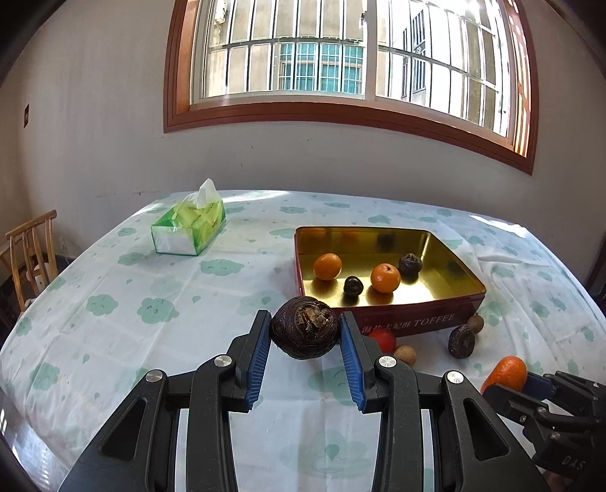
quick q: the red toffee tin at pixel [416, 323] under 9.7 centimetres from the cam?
no

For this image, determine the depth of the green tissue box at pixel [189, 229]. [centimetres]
I'd estimate 33.5 centimetres.

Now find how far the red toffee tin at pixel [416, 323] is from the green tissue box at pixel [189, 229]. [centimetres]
Just about 34.3 centimetres.

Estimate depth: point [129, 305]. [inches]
It's roughly 9.5 inches from the lens.

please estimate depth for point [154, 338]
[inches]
The camera is 8.2 inches from point [154, 338].

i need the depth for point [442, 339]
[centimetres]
22.5 centimetres, roughly.

